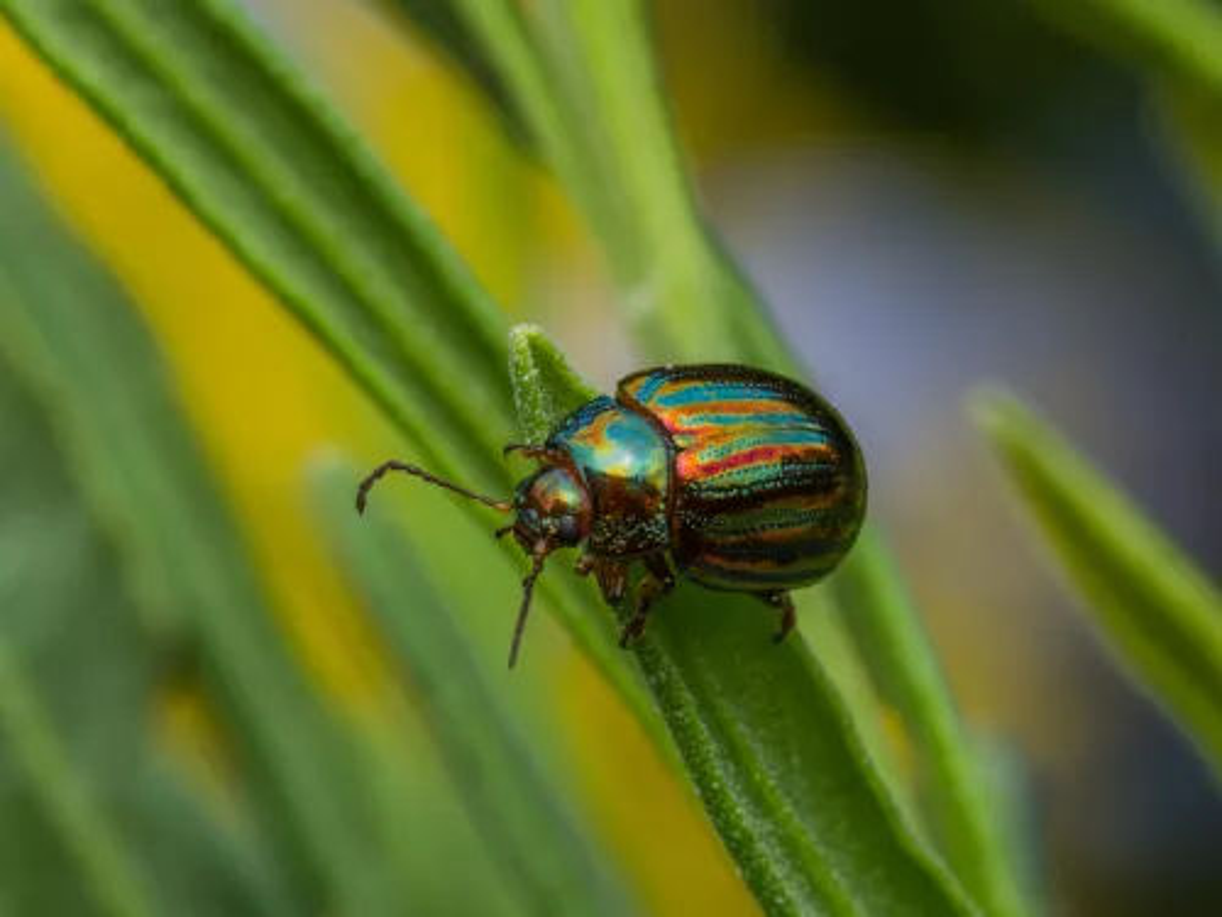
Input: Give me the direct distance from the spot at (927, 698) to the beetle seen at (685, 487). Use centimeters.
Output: 1.1
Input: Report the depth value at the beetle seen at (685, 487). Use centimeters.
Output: 5.8
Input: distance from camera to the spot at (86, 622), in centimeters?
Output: 5.7
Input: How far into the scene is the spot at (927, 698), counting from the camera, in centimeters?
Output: 4.8
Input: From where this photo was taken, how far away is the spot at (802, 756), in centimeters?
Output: 4.4
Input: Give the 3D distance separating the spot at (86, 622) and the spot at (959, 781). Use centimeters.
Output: 2.1
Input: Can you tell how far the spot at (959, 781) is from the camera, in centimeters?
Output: 4.7
